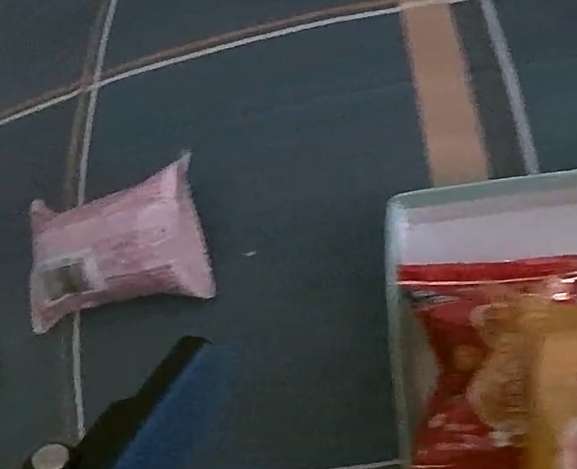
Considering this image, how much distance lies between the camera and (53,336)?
0.919 ft

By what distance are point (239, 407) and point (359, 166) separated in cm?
12.3

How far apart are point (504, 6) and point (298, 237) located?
162 millimetres

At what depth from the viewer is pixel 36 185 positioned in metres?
0.32

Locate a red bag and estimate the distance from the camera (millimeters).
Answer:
[480,309], 186 millimeters

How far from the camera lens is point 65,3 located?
0.37 m

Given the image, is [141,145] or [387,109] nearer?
[387,109]

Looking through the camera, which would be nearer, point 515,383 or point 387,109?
point 515,383

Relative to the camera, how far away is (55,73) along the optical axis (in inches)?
13.52

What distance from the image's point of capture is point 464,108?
0.808ft

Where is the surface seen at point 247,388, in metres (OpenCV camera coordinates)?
(-0.020, 0.067, 0.238)

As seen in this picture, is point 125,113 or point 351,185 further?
point 125,113

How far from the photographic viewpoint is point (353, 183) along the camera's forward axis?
0.25 m

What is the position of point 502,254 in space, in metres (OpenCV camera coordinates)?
(0.089, 0.009, 0.218)

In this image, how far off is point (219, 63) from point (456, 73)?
5.20 inches

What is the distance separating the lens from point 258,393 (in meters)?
0.24

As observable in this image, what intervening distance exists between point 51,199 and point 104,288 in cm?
9.3

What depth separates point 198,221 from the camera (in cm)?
27.0
